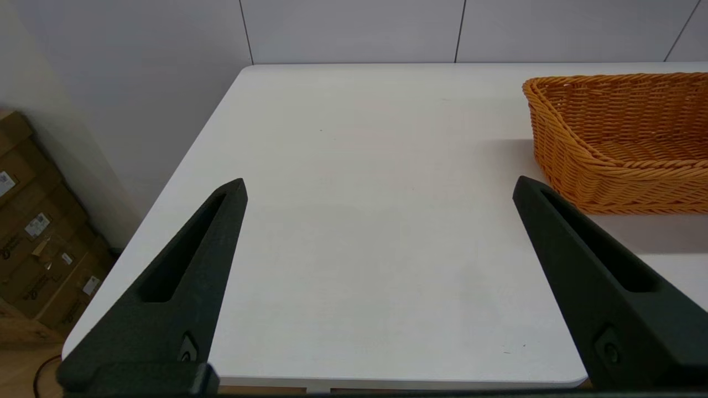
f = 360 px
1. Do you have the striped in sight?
no
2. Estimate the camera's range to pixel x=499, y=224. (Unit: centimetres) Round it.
38
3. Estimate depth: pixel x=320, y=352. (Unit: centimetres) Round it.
28
